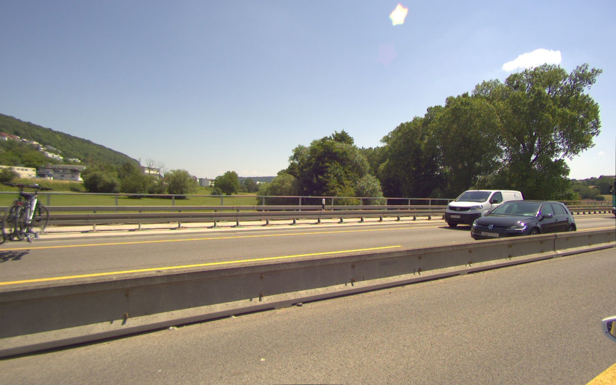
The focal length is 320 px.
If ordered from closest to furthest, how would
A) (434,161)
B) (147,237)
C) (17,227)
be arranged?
(17,227)
(147,237)
(434,161)

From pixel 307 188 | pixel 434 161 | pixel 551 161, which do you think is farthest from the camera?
pixel 434 161

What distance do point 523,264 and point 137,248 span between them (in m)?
9.00

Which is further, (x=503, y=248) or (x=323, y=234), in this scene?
(x=323, y=234)

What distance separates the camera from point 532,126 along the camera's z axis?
5019cm

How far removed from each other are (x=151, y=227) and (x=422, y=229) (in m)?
10.4

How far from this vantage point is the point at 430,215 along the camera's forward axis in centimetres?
1948

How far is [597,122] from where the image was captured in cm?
4830

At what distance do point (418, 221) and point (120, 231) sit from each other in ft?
45.7

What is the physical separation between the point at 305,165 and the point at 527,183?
45.0m

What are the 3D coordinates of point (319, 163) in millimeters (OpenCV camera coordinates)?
(1747, -5744, 60528)

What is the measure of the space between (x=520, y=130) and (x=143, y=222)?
54303 millimetres

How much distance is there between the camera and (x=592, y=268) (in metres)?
6.67

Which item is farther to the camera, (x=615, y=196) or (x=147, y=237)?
(x=615, y=196)

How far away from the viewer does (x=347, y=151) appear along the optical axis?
6172cm

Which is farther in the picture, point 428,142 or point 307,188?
point 428,142

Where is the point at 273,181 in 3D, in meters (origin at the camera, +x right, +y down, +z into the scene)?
(-7.24, -2.59, 62.44)

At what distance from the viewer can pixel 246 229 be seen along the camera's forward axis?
11979 millimetres

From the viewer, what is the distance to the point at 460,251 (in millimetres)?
6301

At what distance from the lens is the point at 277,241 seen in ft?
30.2

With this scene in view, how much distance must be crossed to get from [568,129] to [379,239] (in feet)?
164

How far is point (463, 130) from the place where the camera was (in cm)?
6765

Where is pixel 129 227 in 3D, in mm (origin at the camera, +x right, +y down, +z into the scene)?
(-6344, 1090, 11080)
